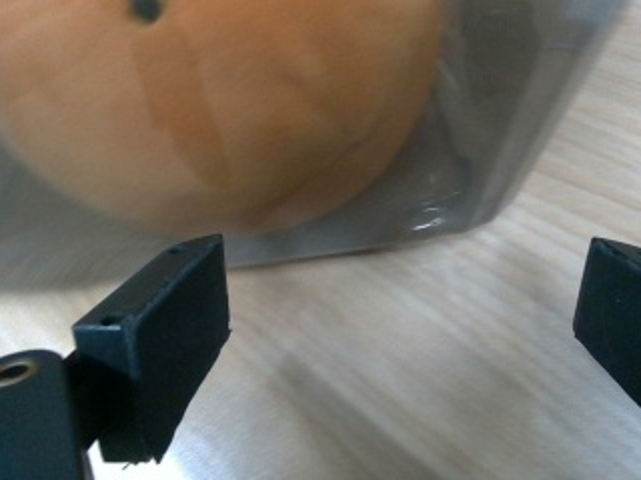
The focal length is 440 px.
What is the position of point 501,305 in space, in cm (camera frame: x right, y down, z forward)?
(5.3, 1.9, 12.4)

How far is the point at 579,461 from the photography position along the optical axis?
3.96 inches

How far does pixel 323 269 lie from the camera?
0.455ft

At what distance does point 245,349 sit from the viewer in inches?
5.05

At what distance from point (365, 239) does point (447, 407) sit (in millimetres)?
57

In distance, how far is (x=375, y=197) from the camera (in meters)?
0.15

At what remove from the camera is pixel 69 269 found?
0.15m

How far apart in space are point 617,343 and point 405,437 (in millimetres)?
56

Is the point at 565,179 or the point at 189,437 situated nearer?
the point at 189,437

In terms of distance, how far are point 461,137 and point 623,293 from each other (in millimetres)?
96

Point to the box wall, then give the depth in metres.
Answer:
[523, 121], 0.159 metres

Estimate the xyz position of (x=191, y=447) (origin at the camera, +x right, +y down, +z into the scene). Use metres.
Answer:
(-0.033, 0.054, 0.116)

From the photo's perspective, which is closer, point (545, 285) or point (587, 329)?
point (587, 329)

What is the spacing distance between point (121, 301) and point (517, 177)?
130mm

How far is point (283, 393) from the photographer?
0.12m

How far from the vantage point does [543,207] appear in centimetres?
13.9

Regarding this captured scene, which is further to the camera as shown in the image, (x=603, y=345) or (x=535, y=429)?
(x=535, y=429)

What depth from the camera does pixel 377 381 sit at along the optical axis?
0.12 meters
